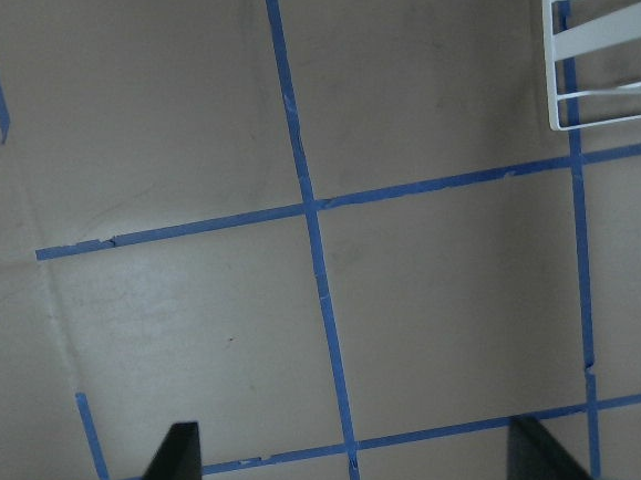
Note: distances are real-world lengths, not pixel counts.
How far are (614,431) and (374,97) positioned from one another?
1.316ft

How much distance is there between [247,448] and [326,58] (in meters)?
0.372

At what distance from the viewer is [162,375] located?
1.595 ft

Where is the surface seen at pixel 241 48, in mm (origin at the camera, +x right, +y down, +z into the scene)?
(-66, -161, 432)

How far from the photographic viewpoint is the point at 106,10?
16.68 inches

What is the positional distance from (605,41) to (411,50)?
0.144 meters

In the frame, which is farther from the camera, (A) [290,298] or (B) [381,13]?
(A) [290,298]

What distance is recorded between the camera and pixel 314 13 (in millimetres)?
428

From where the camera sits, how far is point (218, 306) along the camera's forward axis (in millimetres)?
475

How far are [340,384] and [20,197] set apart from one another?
1.106ft

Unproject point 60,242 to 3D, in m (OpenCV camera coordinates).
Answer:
(-0.234, 0.002, 0.459)

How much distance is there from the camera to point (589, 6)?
432 millimetres

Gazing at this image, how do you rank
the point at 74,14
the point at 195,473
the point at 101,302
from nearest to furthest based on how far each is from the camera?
the point at 195,473 → the point at 74,14 → the point at 101,302

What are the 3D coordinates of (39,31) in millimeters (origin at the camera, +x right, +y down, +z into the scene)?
(-234, -174, 425)

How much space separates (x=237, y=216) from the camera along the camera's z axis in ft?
1.506

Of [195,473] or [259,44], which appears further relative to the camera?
[259,44]

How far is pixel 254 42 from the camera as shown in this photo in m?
0.431

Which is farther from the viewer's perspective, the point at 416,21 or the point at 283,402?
the point at 283,402

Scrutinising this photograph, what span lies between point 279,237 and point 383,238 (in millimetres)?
94

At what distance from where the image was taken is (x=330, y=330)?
1.580 feet

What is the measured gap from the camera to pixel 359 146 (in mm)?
450

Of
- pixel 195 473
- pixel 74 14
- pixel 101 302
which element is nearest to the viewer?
pixel 195 473

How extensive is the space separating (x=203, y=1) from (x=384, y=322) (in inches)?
12.62
